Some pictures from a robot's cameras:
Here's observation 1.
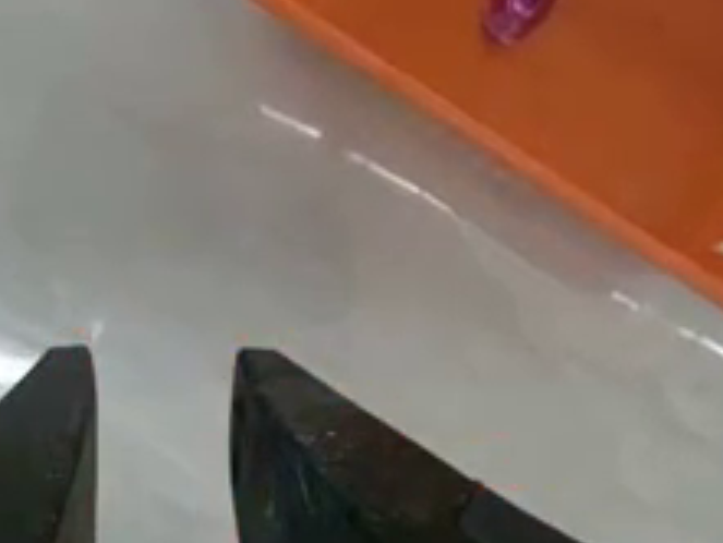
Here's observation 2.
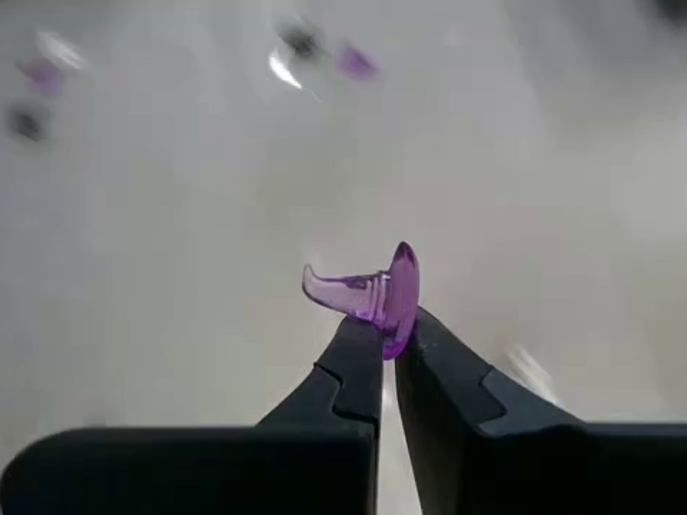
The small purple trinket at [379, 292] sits 3.6 inches from the camera.
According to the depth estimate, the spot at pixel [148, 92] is 12.7 inches from the camera.
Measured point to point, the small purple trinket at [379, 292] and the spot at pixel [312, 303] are 7.5 inches apart.
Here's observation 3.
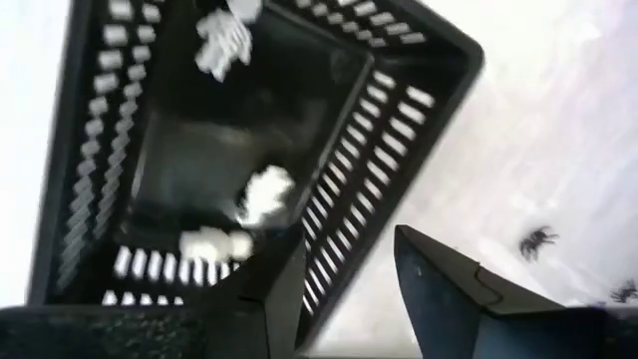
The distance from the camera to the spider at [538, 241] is 10.5 inches.
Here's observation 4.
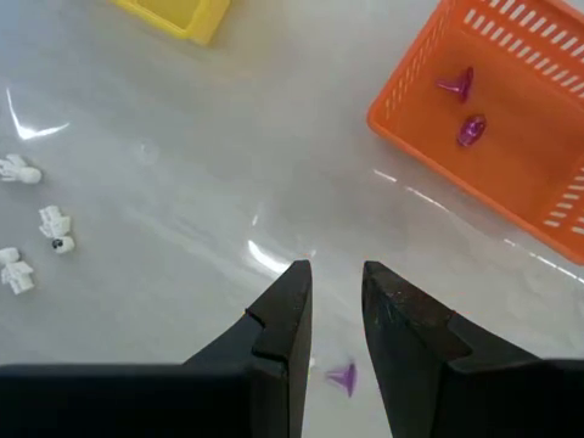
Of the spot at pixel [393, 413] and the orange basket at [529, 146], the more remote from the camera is the orange basket at [529, 146].
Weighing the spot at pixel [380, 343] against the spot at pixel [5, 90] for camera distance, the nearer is the spot at pixel [380, 343].
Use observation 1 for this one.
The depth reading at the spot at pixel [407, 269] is 11.5 inches.
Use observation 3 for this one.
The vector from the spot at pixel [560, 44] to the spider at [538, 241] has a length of 6.4 inches.
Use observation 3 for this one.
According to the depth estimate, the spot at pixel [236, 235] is 6.6 inches from the camera.
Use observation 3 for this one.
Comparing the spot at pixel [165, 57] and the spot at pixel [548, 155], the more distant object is the spot at pixel [548, 155].
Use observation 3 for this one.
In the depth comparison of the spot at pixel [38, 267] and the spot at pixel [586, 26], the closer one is the spot at pixel [38, 267].
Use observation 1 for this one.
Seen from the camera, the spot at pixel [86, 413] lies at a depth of 3.5 inches.
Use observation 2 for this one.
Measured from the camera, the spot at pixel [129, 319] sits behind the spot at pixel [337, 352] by 8.8 inches.
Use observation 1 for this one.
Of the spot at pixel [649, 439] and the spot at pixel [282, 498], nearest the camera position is the spot at pixel [282, 498].
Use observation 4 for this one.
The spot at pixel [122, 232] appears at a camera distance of 11.7 inches.
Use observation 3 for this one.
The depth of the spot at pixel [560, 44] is 7.1 inches.
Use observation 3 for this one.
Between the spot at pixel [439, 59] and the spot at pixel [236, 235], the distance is 4.9 inches.
